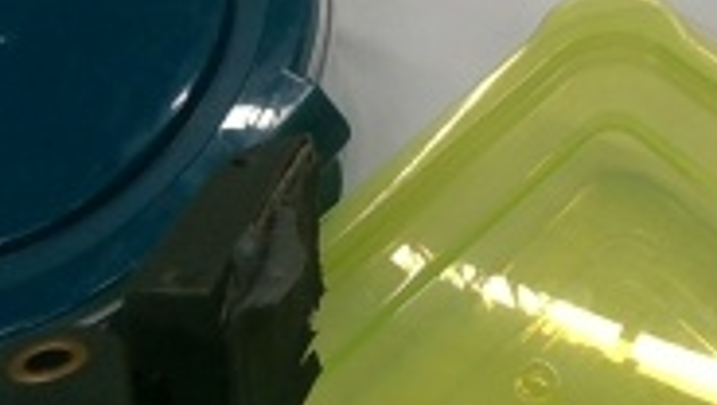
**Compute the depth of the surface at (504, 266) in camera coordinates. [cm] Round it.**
About 22 cm.

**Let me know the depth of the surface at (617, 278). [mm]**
That's 204 mm.

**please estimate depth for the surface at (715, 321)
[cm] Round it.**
It's roughly 19 cm from the lens.

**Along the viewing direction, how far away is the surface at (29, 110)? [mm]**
Roughly 197 mm from the viewpoint.

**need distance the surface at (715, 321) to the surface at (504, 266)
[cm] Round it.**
They're about 5 cm apart.

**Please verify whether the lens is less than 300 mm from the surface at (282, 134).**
Yes.

